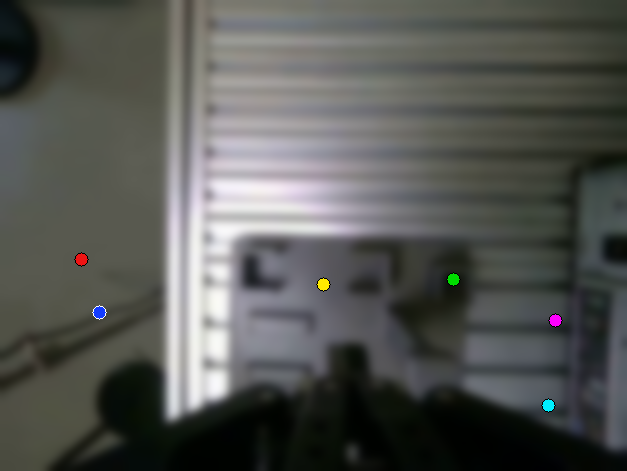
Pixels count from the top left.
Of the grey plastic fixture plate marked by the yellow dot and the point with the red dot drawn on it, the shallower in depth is the grey plastic fixture plate marked by the yellow dot.
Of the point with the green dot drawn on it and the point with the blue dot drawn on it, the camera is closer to the point with the green dot drawn on it.
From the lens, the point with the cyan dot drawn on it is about 35.6 cm away.
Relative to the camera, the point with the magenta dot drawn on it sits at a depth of 35.3 cm.
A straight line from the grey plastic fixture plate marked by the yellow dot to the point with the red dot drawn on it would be 109.1 cm long.
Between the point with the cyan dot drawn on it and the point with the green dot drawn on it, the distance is 15.7 cm.
